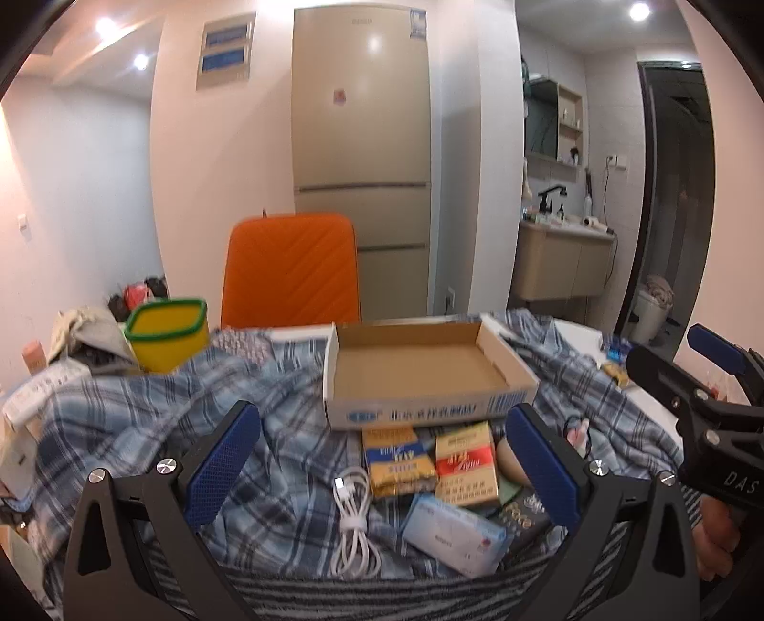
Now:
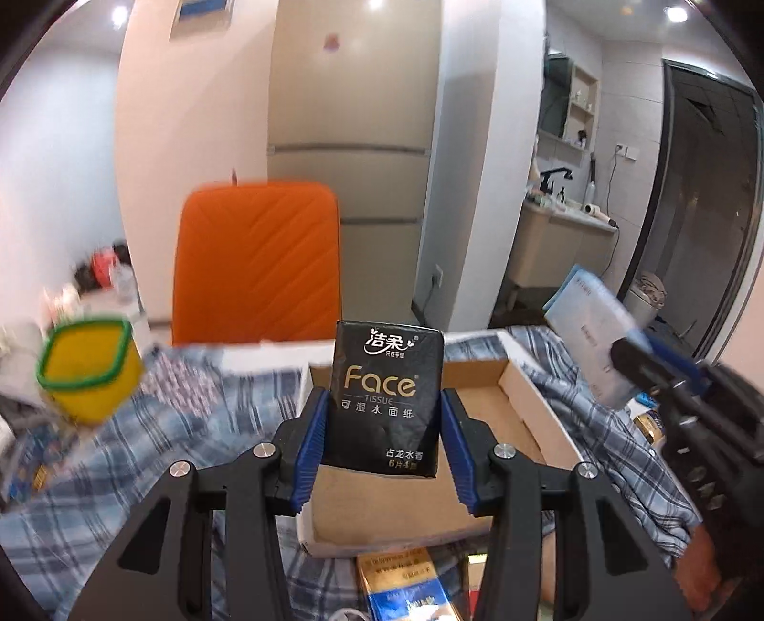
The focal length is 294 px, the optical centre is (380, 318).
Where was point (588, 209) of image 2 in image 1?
[587, 222]
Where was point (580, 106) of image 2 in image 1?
[568, 124]
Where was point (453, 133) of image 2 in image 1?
[453, 165]
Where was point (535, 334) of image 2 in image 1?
[512, 313]
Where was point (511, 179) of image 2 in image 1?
[506, 201]
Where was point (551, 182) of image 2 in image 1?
[549, 201]
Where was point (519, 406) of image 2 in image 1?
[490, 354]
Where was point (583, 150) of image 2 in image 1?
[577, 166]
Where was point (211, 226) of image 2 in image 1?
[256, 249]
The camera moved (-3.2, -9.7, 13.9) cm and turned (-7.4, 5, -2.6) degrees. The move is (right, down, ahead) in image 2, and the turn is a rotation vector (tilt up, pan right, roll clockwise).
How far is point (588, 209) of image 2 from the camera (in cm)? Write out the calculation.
Same point in image 1: (587, 222)
Lens distortion: too large to triangulate
Depth: about 142.6 cm
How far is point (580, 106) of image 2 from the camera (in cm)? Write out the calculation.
Same point in image 1: (568, 124)
Lens distortion: too large to triangulate
Depth: about 114.5 cm
